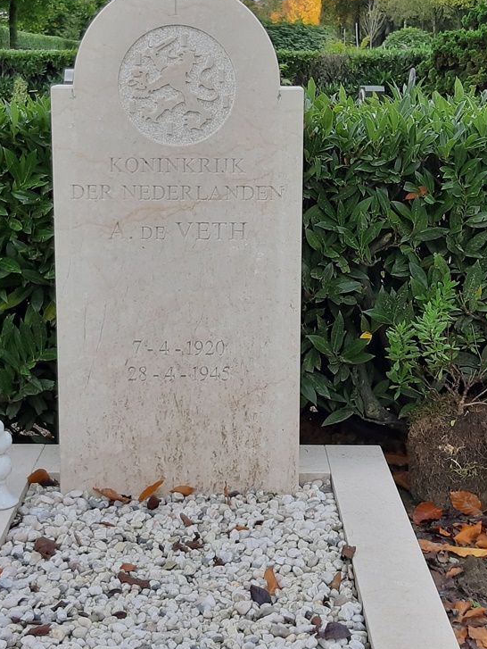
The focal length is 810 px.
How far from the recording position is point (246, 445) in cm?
333

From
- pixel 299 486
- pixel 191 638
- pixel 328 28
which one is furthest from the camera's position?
pixel 328 28

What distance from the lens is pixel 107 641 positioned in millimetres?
2399

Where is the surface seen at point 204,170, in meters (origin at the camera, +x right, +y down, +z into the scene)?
(-0.15, -0.59, 3.10)

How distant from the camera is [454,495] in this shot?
350 centimetres

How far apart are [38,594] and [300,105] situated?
1947 mm

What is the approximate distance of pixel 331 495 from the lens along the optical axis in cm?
332

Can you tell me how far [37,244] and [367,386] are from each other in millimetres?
1624

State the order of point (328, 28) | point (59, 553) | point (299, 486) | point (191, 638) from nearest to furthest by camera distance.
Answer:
1. point (191, 638)
2. point (59, 553)
3. point (299, 486)
4. point (328, 28)

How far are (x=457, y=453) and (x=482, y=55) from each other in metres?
8.24

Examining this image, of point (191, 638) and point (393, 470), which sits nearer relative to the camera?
point (191, 638)

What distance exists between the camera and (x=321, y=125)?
137 inches

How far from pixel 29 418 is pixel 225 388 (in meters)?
1.05

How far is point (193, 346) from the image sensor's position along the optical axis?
3.24 metres

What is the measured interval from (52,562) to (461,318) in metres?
2.00

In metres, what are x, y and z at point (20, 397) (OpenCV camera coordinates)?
(-1.00, 0.33, 3.62)

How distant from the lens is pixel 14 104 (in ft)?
11.6

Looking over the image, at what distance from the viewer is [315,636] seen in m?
2.43

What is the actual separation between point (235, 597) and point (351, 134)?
1967 mm

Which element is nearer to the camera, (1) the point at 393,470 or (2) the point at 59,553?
(2) the point at 59,553

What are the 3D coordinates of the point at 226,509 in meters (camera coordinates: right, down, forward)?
(-0.07, 0.73, 3.24)

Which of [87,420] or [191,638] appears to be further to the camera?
[87,420]

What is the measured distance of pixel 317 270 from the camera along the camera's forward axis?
3.60 metres
